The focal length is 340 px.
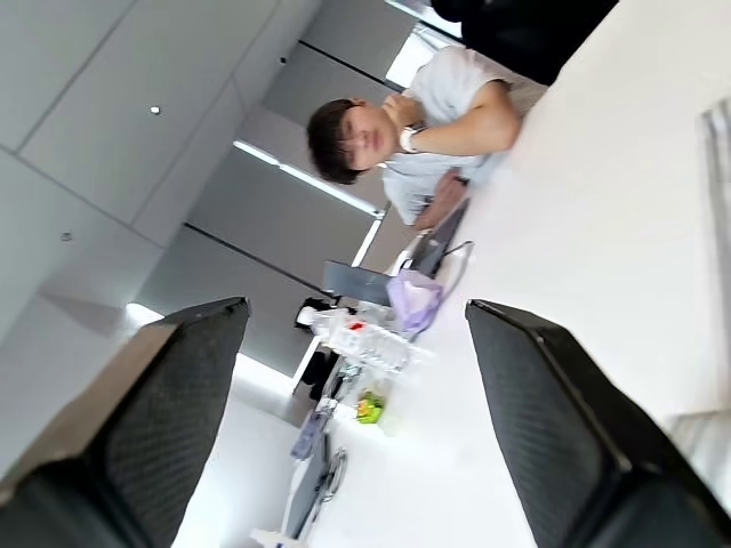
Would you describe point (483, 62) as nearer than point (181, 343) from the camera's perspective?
No

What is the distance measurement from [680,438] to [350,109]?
92.3 centimetres

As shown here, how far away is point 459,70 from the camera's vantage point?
78.3 centimetres

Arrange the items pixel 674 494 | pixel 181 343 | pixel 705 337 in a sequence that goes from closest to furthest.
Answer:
pixel 674 494, pixel 181 343, pixel 705 337

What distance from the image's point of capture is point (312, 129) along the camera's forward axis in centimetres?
90.2

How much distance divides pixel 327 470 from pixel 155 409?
953 mm

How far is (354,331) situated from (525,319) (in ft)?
1.874

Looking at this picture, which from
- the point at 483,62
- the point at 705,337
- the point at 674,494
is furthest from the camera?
the point at 483,62

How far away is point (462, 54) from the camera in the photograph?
0.792 m

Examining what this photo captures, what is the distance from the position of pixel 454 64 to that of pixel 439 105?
8.8cm

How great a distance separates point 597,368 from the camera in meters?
0.061

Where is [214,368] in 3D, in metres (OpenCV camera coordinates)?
(-0.036, 0.017, 0.081)

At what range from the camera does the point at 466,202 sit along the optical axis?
0.880m

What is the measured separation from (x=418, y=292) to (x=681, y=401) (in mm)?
504

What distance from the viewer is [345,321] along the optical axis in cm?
65.1

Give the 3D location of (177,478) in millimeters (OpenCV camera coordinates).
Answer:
(-37, 36, 67)

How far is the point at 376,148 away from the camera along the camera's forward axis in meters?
0.897

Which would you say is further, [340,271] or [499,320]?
[340,271]

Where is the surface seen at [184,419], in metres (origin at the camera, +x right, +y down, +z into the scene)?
(-0.037, 0.025, 0.069)

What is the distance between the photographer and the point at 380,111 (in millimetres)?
896

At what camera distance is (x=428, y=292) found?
0.654 metres

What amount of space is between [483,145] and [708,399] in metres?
0.709

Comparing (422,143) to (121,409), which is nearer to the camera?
(121,409)
